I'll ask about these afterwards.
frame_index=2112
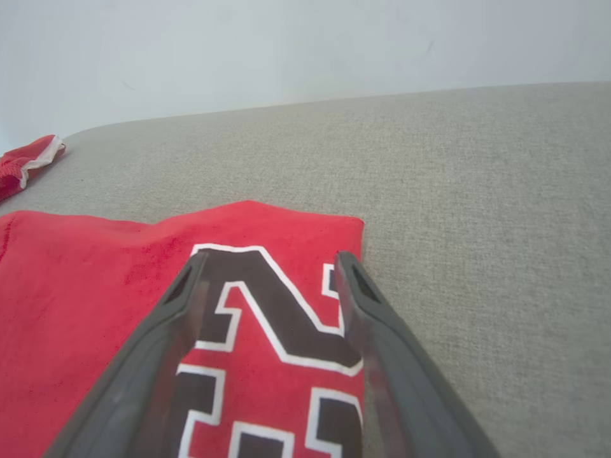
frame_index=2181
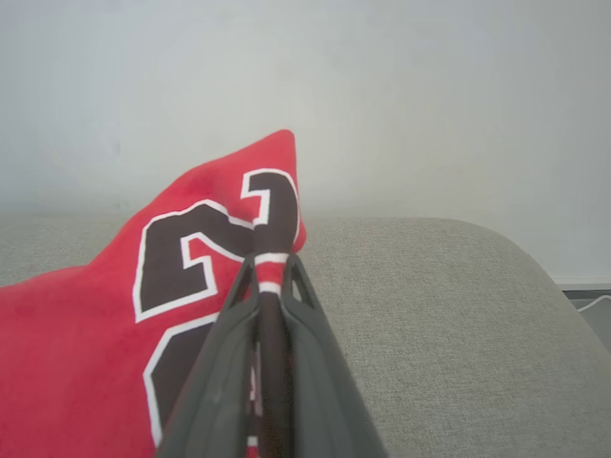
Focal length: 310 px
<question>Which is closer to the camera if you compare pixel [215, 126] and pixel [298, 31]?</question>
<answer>Looks like pixel [298, 31].</answer>
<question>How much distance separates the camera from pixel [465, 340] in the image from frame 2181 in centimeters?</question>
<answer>Estimated at 22.1cm.</answer>
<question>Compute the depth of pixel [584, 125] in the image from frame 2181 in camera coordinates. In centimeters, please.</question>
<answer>43.4cm or so.</answer>
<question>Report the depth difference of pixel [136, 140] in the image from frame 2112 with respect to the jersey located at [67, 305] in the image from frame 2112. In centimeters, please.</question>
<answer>22.1cm farther.</answer>
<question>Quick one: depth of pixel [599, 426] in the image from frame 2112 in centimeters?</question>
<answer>Its depth is about 9.7cm.</answer>
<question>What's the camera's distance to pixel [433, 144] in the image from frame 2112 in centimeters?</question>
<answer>22.0cm.</answer>
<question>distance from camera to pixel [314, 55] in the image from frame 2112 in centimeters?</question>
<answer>It's roughly 46.7cm from the lens.</answer>
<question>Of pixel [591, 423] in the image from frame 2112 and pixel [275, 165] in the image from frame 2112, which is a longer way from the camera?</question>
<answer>pixel [275, 165] in the image from frame 2112</answer>
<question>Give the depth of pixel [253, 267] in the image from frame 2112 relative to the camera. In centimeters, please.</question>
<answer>It's 12.2cm away.</answer>
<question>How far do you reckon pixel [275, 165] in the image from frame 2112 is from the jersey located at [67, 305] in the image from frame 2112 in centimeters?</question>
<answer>My estimate is 15.9cm.</answer>
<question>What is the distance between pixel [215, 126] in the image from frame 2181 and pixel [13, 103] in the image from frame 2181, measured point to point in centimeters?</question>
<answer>Roughly 23.1cm in a straight line.</answer>
